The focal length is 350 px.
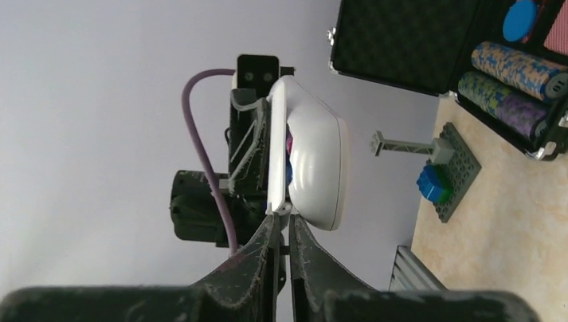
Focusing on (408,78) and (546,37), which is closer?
(546,37)

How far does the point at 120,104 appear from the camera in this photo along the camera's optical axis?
681 millimetres

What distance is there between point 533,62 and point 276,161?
36.9 centimetres

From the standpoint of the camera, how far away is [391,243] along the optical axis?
0.768 metres

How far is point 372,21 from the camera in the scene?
21.66 inches

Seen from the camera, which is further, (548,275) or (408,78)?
(408,78)

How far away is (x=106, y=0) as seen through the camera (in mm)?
645

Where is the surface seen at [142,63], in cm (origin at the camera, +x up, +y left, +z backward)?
(18.6, 26.9, -66.9)

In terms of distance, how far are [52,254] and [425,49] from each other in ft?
2.728

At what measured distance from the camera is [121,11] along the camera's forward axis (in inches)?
25.59

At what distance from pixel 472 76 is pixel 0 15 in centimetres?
81.3

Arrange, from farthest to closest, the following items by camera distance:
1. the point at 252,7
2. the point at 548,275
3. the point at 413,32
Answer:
the point at 252,7
the point at 413,32
the point at 548,275

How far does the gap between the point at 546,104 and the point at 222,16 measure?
1.772 feet

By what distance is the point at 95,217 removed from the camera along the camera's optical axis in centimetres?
72.3

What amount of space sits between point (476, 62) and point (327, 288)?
1.671 feet

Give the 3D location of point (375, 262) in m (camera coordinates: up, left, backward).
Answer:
(-0.233, -0.210, -0.776)

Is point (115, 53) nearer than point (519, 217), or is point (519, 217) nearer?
point (519, 217)

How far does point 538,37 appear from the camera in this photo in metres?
0.401

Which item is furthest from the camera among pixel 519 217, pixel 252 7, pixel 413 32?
pixel 252 7

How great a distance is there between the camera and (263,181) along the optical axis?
24.3cm

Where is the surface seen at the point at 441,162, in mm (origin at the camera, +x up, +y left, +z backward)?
(-2, -273, -586)

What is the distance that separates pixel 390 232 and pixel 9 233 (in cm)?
81.3

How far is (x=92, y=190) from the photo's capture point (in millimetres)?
712
